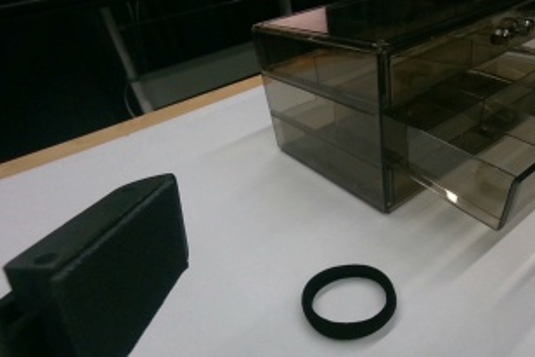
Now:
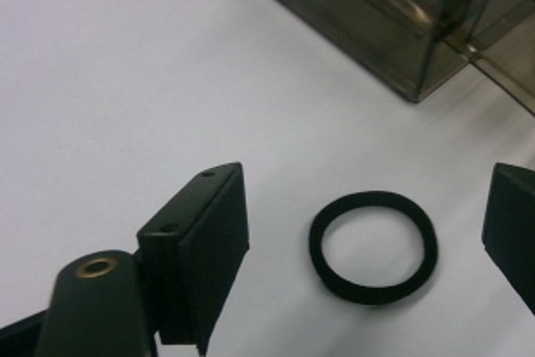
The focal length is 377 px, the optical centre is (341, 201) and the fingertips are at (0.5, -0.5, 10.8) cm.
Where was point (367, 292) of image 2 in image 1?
[341, 326]
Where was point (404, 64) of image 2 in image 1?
[374, 187]
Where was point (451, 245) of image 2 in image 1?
[409, 300]
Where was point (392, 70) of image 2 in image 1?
[369, 193]
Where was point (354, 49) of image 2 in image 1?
[345, 183]
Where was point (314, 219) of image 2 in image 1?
[307, 283]
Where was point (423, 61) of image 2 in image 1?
[382, 182]
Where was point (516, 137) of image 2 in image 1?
[462, 230]
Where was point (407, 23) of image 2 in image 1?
[369, 159]
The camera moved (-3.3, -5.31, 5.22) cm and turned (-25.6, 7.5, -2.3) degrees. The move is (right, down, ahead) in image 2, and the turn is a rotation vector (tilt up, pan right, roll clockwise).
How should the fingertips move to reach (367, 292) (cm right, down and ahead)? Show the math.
Same point in image 1: (341, 326)
Lens distortion: small
With the camera's turn undone = (341, 326) rotated by (25.6, -7.5, 2.3) degrees = (290, 152)
Parallax in y = 152 - 292 = -140 px
Pixels from centre = 152 - 201 = -49 px
Depth = (focal length · move down - pixels from centre · move ahead) / parallax = (377 · (-5.31) - (-49) · 5.22) / (-140) = (-2001.87 - (-255.78)) / (-140) = -1746.09 / (-140) = 12.5 cm
Right of the camera = (x - centre x) · depth / focal length = (367 - 341) · 12.5 / 377 = 0.9 cm
Down from the camera = (y - centre y) · depth / focal length = (292 - 201) · 12.5 / 377 = 3.0 cm
Offset = (right, down, depth) - fingertips = (0.9, 3.0, 12.5) - (0.5, -0.5, 10.8) = (0.4, 3.5, 1.7) cm
Is that point where the fingertips would close? no
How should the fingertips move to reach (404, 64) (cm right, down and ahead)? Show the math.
Same point in image 1: (374, 187)
Lens distortion: small
With the camera's turn undone = (374, 187) rotated by (25.6, -7.5, 2.3) degrees = (329, 4)
Parallax in x = 329 - 404 = -75 px
Pixels from centre = 329 - 341 = -12 px
Depth = (focal length · move right - pixels from centre · move ahead) / parallax = (377 · (-3.3) - (-12) · 5.22) / (-75) = (-1244.1 - (-62.64)) / (-75) = -1181.46 / (-75) = 15.8 cm
Right of the camera = (x - centre x) · depth / focal length = (404 - 341) · 15.8 / 377 = 2.6 cm
Down from the camera = (y - centre y) · depth / focal length = (64 - 201) · 15.8 / 377 = -5.7 cm
Offset = (right, down, depth) - fingertips = (2.6, -5.7, 15.8) - (0.5, -0.5, 10.8) = (2.1, -5.2, 5.0) cm
Is that point where the fingertips would close? no
